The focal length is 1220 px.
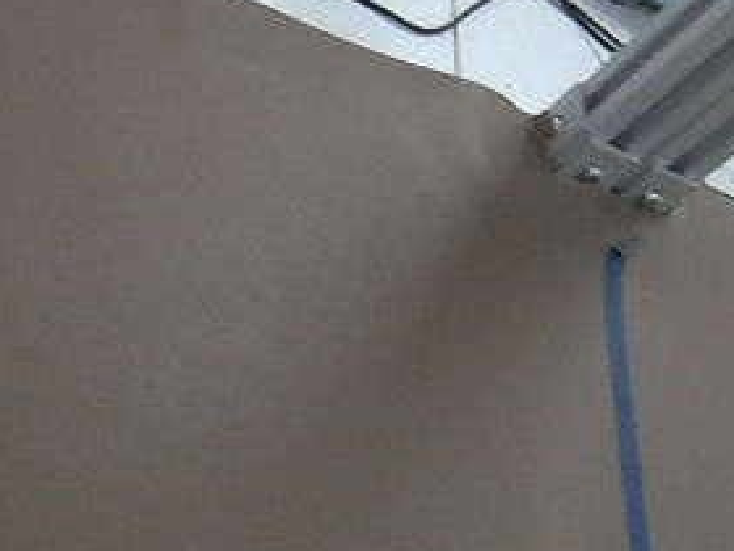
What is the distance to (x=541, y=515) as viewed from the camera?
0.423 meters

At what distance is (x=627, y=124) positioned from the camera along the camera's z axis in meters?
0.497

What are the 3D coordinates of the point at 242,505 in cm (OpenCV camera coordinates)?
(-3.7, 6.9, 35.9)

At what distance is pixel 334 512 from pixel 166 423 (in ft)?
0.198

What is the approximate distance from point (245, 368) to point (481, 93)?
0.624ft

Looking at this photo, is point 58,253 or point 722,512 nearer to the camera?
point 58,253

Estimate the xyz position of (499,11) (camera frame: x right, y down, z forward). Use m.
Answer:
(0.079, -0.157, 0.762)

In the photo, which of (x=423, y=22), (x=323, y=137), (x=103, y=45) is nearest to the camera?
(x=103, y=45)

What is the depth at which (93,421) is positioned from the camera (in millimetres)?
347

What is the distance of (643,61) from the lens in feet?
1.606

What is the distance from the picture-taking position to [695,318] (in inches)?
20.82

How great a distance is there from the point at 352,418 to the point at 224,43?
0.152 m

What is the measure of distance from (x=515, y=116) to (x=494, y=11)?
250mm

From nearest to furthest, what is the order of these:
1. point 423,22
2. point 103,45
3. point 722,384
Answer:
point 103,45
point 722,384
point 423,22

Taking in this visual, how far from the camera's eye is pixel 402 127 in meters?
0.489

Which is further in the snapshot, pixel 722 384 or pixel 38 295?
pixel 722 384

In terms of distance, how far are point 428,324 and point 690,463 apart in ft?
0.409

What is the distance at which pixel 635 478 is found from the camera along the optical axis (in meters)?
0.459

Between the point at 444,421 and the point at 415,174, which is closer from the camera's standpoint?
the point at 444,421

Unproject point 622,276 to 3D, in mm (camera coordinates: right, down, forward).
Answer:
(105, 1, 516)

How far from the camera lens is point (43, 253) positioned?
0.368 m

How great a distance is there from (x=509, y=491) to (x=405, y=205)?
11.6cm

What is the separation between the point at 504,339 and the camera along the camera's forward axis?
0.459 meters
